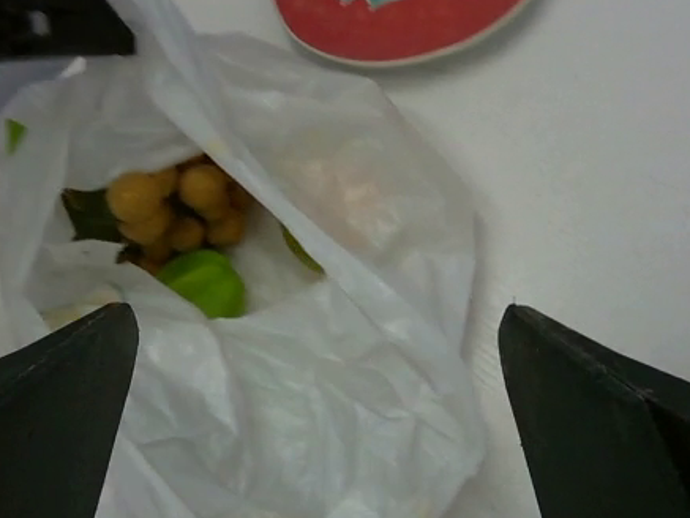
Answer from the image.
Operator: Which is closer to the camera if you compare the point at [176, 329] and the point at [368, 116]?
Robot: point at [176, 329]
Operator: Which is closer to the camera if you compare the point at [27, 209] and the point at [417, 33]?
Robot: point at [27, 209]
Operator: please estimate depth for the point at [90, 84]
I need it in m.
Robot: 0.336
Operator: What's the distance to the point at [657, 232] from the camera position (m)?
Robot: 0.366
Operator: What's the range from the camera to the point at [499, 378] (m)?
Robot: 0.362
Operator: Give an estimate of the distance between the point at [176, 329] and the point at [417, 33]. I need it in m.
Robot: 0.265
